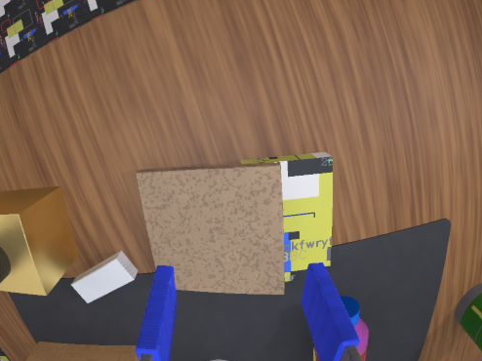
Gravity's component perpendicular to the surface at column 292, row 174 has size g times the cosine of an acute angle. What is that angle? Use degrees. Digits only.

0

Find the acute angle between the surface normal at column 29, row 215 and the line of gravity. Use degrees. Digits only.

90

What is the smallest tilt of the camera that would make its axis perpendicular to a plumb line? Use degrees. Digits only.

74

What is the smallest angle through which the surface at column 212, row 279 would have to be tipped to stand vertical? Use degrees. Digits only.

77

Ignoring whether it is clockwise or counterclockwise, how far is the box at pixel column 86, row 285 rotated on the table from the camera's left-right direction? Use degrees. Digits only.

32

